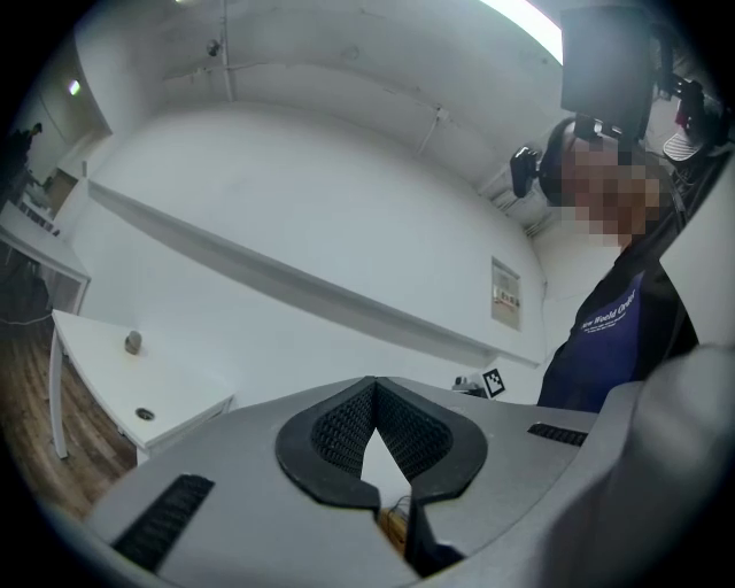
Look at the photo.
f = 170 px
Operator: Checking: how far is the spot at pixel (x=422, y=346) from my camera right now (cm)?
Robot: 107.0 cm
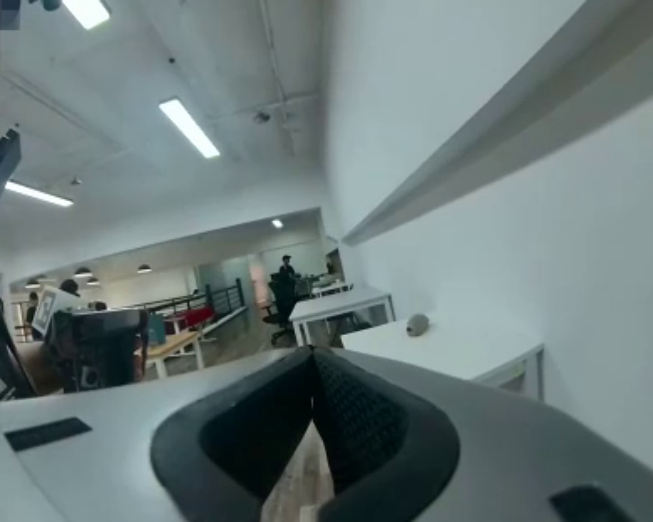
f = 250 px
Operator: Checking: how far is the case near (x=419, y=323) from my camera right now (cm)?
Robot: 121.9 cm
